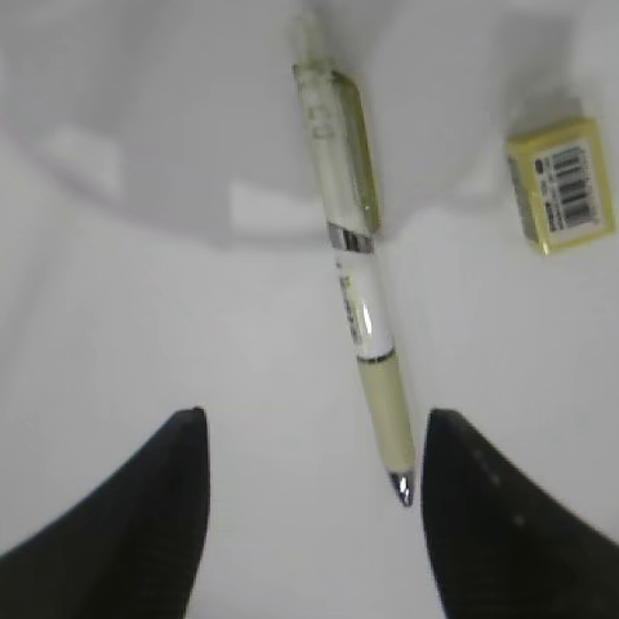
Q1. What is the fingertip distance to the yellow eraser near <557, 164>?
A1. 10.4 cm.

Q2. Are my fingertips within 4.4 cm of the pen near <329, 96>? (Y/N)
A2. N.

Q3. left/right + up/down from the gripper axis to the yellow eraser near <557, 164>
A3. Right: 6.3 cm, up: 4.6 cm.

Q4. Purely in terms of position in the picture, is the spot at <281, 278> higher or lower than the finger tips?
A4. Higher.

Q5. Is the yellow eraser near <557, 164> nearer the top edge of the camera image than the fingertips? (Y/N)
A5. Y.

